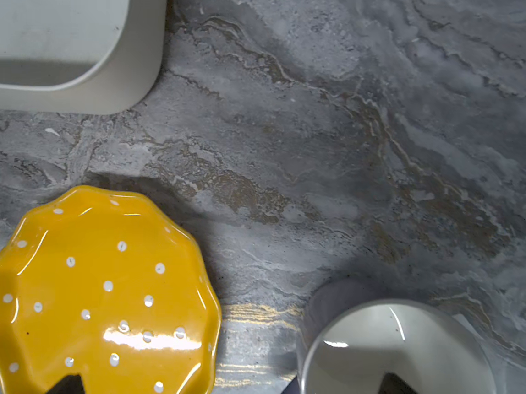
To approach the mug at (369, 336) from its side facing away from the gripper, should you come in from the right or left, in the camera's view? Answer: right
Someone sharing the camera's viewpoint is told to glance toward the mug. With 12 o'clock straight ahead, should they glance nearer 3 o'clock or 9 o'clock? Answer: 3 o'clock
